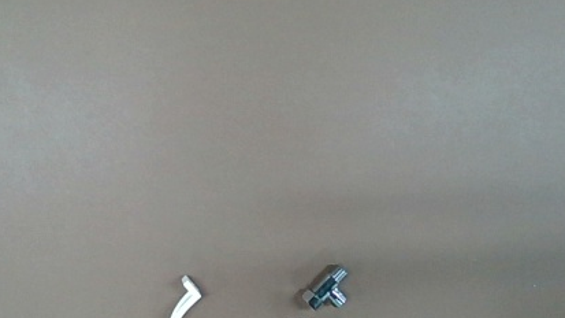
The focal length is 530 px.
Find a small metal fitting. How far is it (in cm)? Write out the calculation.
Pixel: (324, 289)
Endpoints: (311, 308), (348, 273)
Size in pixels = sqrt((348 - 311)**2 + (308 - 273)**2) = 51 px
Real size ~ 6.0 cm
Distance = focal length * real size / size in pixels = 530 * 6.0 / 51 = 62.4 cm
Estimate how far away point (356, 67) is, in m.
0.624
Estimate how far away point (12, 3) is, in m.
0.603
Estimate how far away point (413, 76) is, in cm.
62.7
